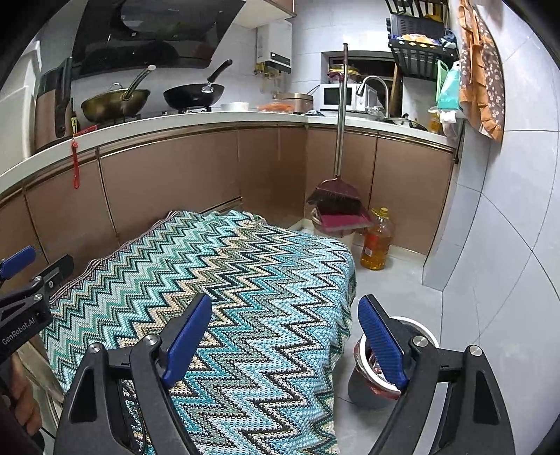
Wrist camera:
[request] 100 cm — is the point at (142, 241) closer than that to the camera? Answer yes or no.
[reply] yes
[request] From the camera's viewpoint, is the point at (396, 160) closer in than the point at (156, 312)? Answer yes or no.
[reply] no
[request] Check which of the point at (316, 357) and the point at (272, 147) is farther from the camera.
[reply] point at (272, 147)
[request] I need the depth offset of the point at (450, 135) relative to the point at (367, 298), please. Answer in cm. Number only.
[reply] 60.7
